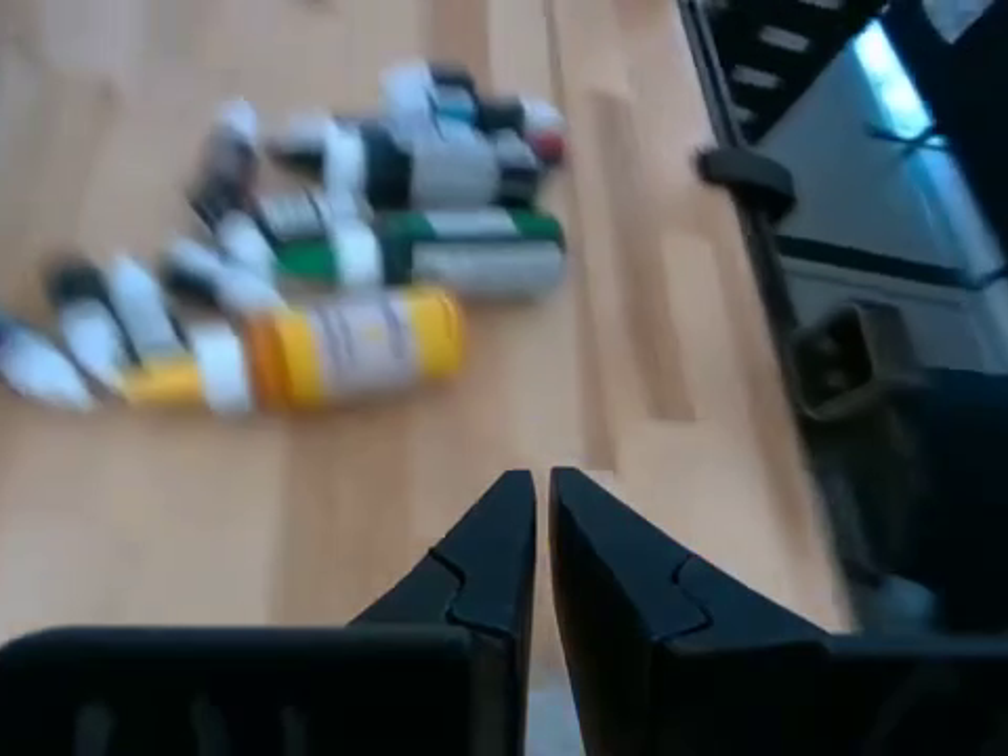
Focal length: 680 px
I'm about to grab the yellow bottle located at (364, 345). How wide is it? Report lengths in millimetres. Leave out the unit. 34
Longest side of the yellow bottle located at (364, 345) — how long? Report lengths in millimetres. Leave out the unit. 119
